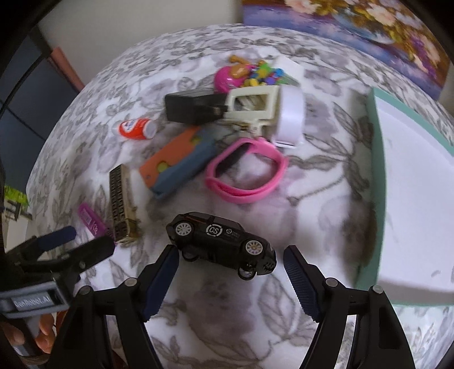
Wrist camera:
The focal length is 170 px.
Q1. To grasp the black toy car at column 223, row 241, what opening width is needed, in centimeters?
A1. About 2.9 centimeters across.

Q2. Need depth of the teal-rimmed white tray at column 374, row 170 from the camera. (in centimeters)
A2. It's 11.9 centimeters away.

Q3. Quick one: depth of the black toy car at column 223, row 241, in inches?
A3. The camera is 3.7 inches from the black toy car at column 223, row 241.

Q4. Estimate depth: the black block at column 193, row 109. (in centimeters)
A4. About 12.7 centimeters.

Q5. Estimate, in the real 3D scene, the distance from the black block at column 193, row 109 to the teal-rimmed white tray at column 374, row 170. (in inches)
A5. I'd say 6.7 inches.

